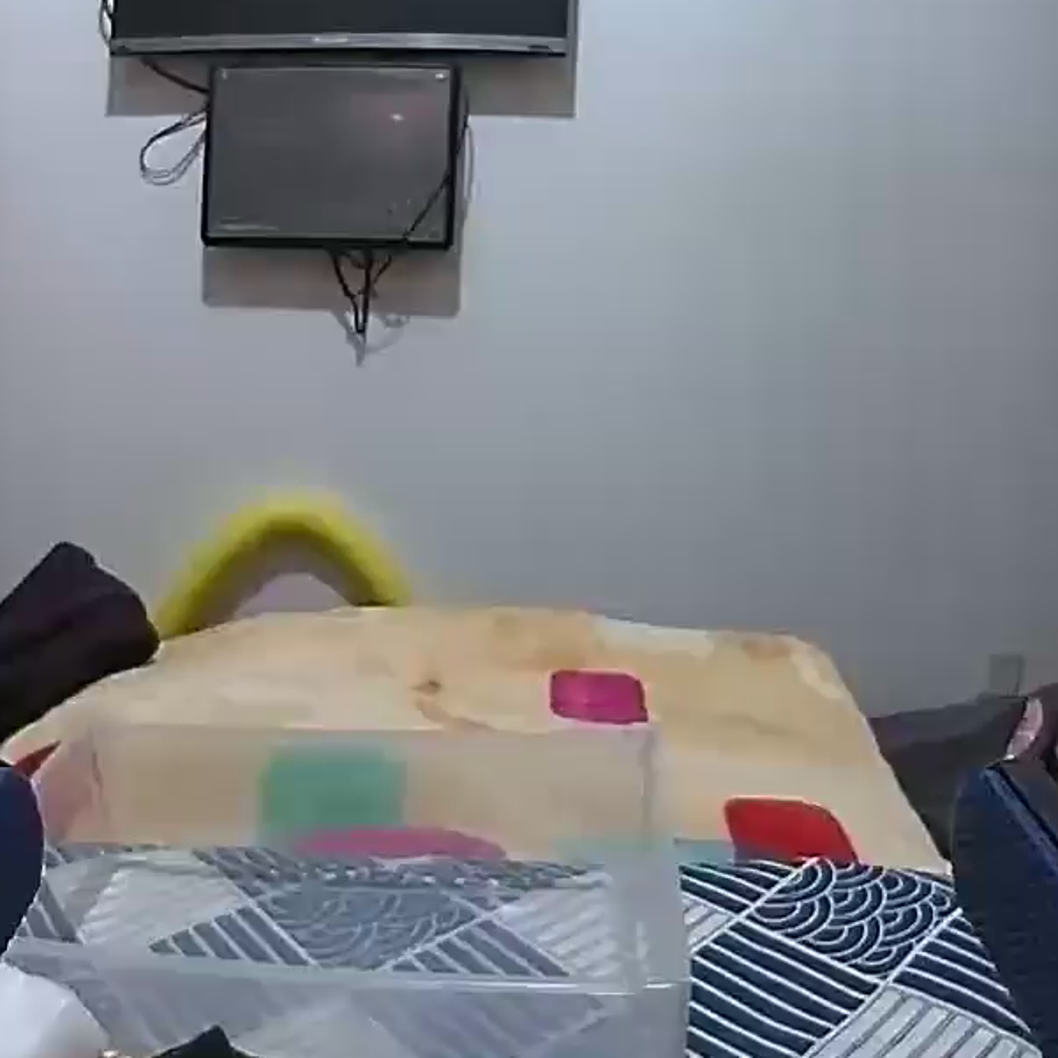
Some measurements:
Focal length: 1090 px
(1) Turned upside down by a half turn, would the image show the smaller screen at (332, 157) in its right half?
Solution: yes
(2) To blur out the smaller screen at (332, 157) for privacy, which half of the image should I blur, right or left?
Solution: left
